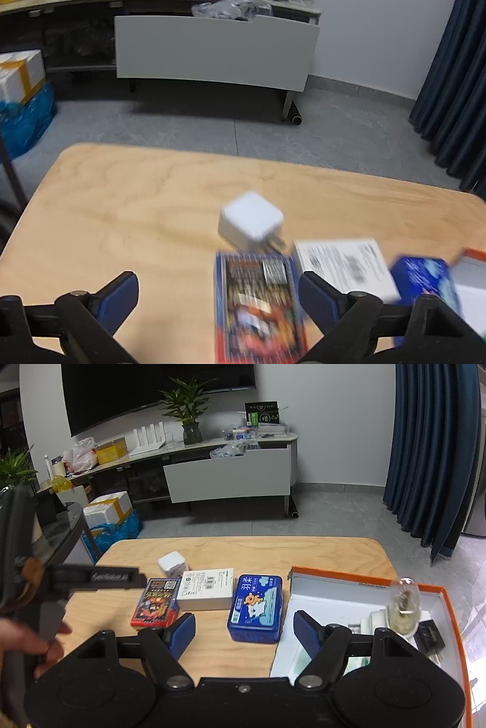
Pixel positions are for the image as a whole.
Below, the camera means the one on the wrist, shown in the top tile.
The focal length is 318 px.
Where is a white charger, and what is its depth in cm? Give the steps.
Pixel: (250, 221)
Edges: (218, 221), (283, 223)
Size in pixels = sqrt((283 - 218)^2 + (223 - 221)^2) = 65 px
Physical size ≈ 5.2 cm
Distance from the camera = focal length * physical size / size in pixels = 318 * 5.2 / 65 = 25.4 cm
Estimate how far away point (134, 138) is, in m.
1.00
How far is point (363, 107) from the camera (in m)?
1.40
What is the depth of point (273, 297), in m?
0.21
